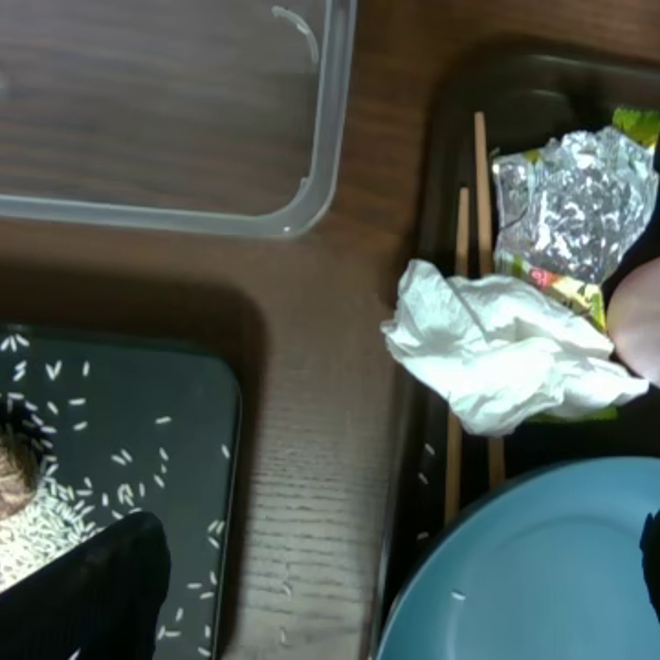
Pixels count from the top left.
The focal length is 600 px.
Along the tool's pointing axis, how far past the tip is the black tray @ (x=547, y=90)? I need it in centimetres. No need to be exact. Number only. 23
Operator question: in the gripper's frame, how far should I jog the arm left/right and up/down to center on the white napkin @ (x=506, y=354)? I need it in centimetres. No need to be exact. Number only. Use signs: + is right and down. 4, 5
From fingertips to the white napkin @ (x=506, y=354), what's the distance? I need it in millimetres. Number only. 166
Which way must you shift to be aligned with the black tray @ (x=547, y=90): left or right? right
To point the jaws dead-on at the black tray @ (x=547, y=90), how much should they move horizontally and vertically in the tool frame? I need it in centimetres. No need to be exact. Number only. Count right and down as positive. 7, -5
